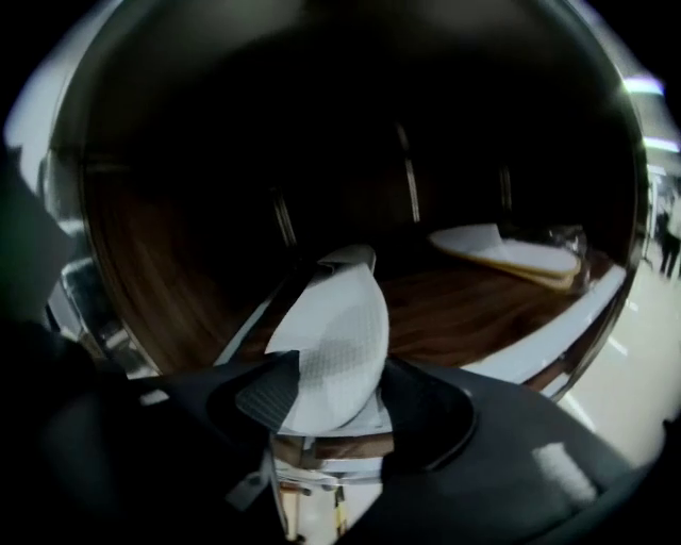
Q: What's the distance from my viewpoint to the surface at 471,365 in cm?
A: 9
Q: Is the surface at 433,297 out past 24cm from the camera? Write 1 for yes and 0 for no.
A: 0
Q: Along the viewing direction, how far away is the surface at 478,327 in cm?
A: 12
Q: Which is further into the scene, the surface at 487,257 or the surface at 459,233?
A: surface at 459,233
